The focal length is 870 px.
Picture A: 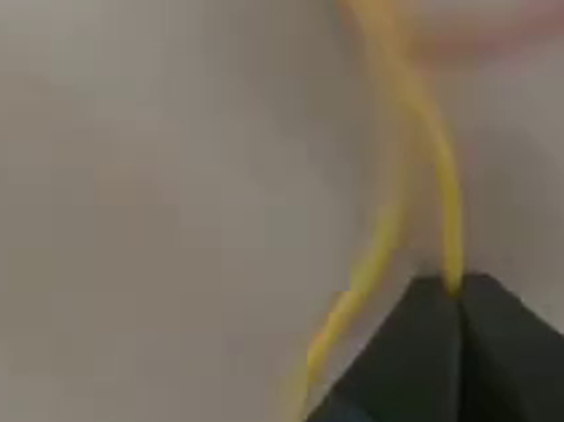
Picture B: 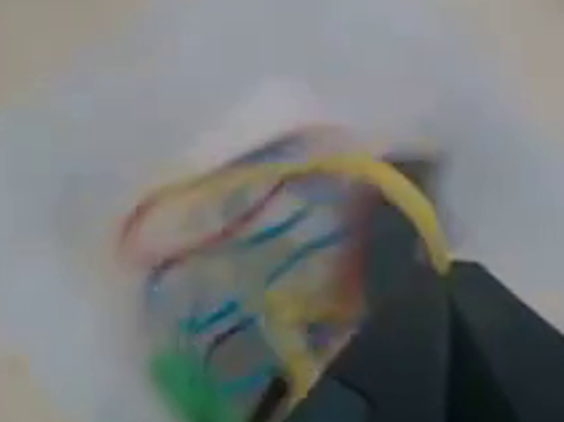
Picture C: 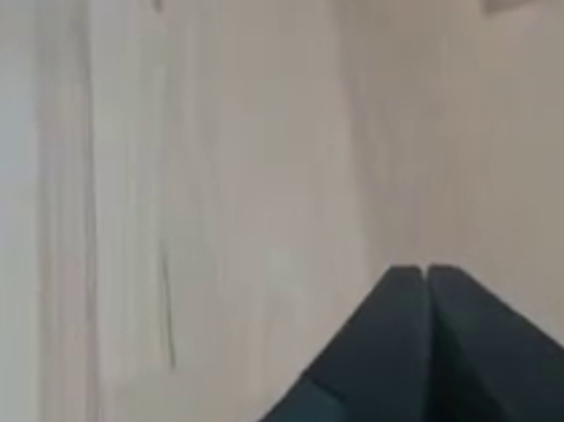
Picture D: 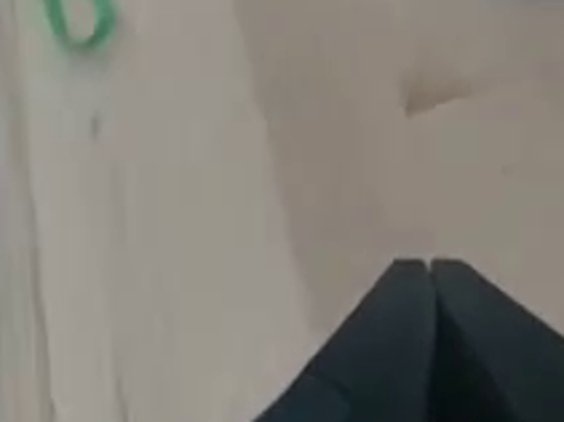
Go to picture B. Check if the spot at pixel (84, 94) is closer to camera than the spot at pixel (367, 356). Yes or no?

no

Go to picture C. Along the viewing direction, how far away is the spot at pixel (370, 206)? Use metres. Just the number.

0.251

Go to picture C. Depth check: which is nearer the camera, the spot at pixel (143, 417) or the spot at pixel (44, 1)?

spot at pixel (143, 417)

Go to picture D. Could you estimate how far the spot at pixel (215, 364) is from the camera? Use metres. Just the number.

0.268

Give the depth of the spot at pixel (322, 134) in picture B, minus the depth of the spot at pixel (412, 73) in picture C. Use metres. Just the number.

0.041

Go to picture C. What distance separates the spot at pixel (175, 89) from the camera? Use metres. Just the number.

0.294

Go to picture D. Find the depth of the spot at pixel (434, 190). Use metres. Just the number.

0.253

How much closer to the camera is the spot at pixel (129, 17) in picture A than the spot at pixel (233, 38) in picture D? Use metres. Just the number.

0.210

